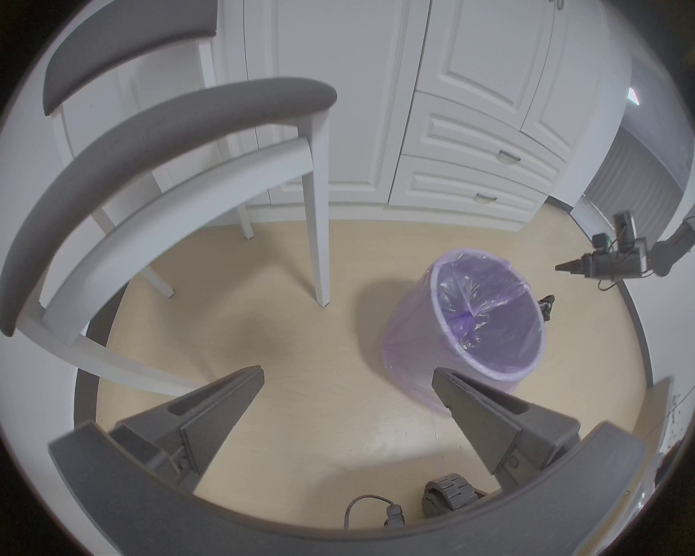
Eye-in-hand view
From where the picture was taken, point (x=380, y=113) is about 37.6 cm away.
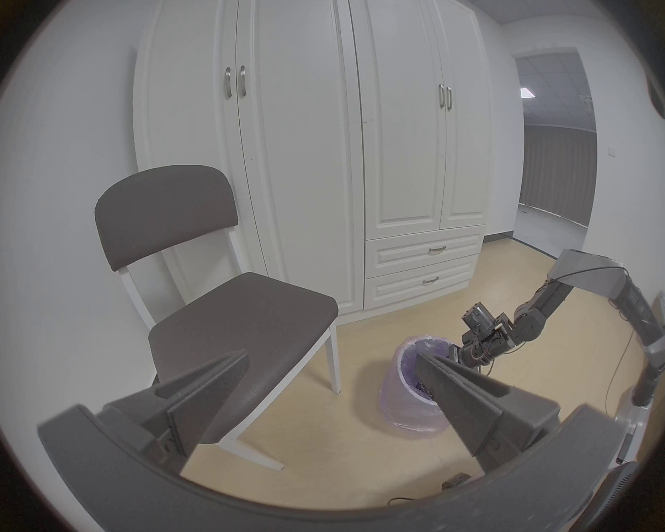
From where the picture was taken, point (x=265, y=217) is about 59.7 cm away.
